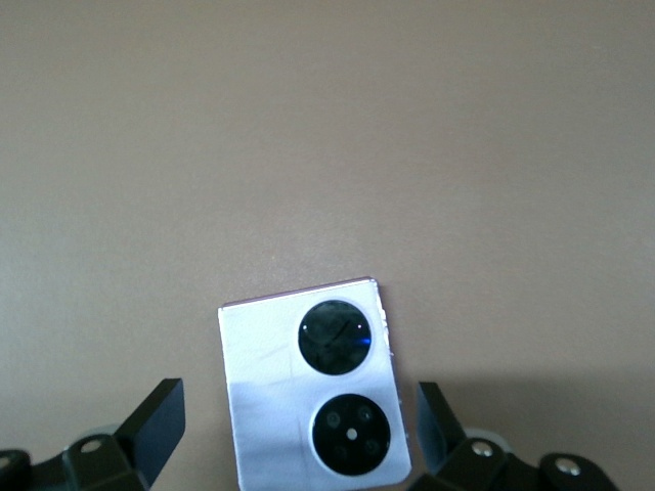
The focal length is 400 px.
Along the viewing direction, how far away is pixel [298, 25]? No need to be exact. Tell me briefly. Estimated at 23 centimeters.
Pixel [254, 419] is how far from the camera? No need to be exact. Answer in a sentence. It's roughly 17 centimeters from the lens.
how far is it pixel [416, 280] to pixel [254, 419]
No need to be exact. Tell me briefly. Close to 10 centimeters.
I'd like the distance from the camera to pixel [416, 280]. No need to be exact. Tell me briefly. 19 centimeters, roughly.
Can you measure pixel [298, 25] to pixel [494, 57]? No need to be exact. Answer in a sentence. My estimate is 11 centimeters.
